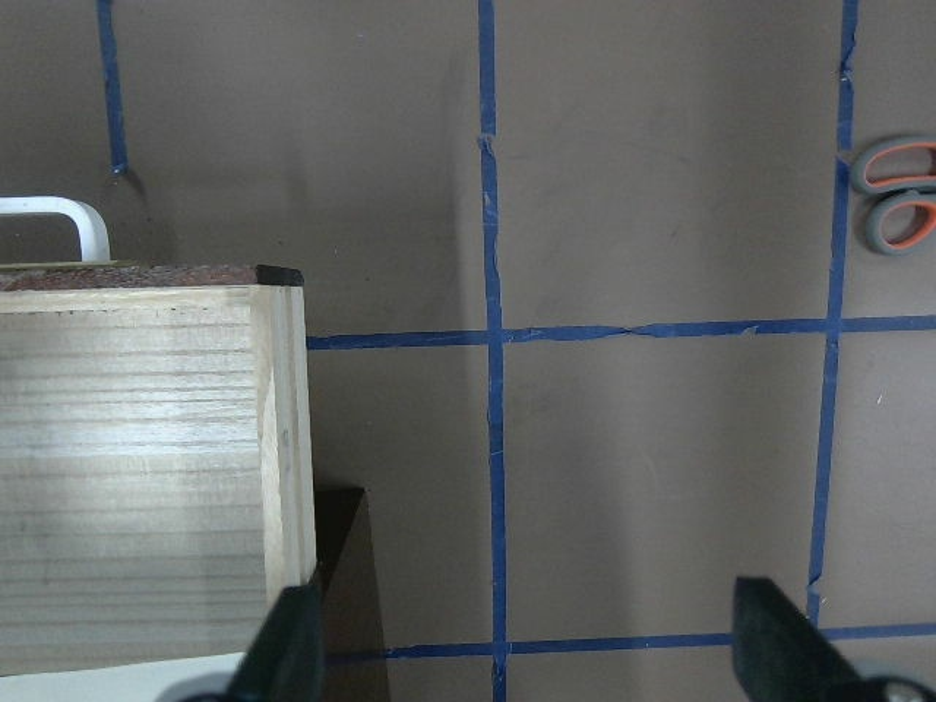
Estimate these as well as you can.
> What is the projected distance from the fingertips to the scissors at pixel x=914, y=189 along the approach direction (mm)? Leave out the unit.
317
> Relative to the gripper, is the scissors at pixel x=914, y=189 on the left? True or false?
false
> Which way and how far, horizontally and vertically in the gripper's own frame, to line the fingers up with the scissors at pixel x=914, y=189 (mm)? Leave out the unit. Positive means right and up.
(289, 134)
